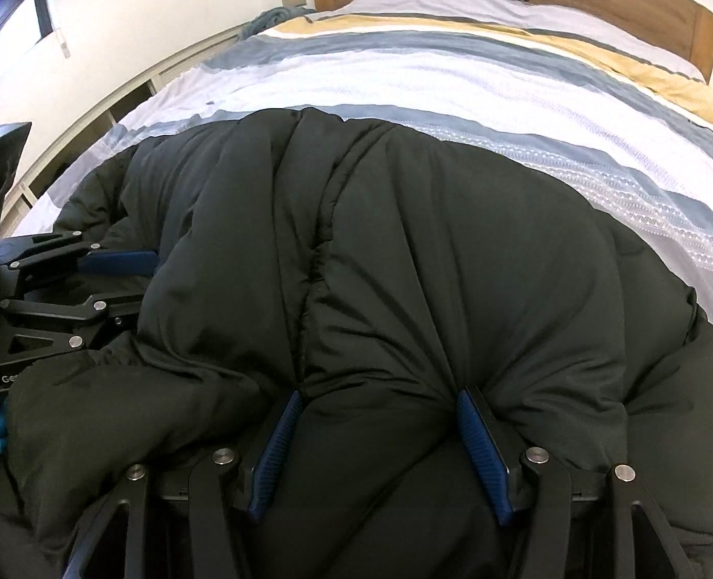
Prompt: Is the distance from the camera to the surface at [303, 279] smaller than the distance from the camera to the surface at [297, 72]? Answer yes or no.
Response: Yes.

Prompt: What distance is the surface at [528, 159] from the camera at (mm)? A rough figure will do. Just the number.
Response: 229

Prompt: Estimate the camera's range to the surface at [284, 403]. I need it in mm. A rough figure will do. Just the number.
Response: 101

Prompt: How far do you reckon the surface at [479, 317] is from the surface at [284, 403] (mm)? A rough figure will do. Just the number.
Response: 74

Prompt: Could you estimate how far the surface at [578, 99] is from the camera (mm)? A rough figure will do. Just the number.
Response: 330

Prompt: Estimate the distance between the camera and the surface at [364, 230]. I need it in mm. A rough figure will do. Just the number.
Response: 115

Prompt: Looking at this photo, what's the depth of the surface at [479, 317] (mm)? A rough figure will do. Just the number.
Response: 106

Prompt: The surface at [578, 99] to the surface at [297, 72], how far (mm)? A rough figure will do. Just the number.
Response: 483

